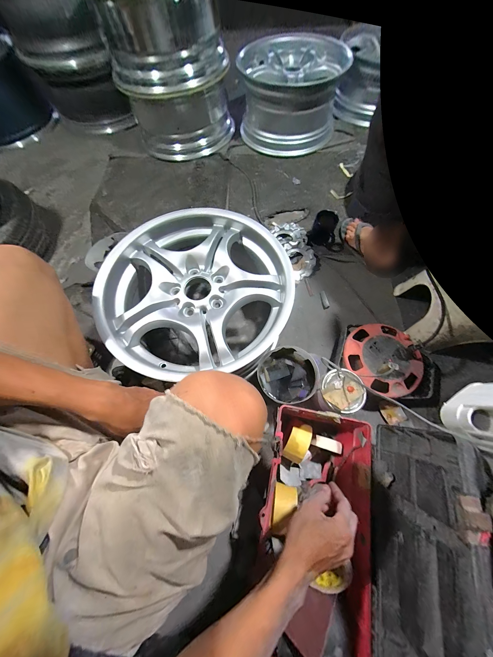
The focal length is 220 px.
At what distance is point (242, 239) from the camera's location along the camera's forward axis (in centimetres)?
60.0

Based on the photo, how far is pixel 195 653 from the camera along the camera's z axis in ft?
0.78

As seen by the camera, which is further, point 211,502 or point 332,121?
point 332,121

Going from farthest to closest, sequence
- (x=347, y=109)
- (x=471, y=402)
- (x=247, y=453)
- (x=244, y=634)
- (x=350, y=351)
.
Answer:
(x=347, y=109)
(x=350, y=351)
(x=471, y=402)
(x=244, y=634)
(x=247, y=453)

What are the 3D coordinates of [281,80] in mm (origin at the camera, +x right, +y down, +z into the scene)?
(135, -966, 849)

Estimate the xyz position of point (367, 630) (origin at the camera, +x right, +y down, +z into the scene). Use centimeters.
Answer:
(19.9, 49.7, 35.8)

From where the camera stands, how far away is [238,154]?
1.04 meters

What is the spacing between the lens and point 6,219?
0.76 m

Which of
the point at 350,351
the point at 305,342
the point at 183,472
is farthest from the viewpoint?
the point at 305,342

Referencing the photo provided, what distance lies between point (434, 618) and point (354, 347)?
448 millimetres

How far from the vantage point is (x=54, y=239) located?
0.87 metres

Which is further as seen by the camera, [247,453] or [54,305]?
[54,305]

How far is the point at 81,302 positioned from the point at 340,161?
1.23 m

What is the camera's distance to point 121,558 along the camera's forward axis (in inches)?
7.38

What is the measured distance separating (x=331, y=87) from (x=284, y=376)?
1233mm

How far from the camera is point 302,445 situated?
50.7 centimetres

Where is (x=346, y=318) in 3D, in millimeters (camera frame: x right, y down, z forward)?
(315, -31, 689)

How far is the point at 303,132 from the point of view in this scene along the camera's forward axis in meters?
1.09

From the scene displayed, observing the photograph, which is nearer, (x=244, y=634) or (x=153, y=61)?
(x=244, y=634)

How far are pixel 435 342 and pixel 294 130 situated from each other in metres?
1.16

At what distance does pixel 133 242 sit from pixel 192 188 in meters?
0.56

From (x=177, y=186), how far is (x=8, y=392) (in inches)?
37.87

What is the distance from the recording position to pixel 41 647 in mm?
145
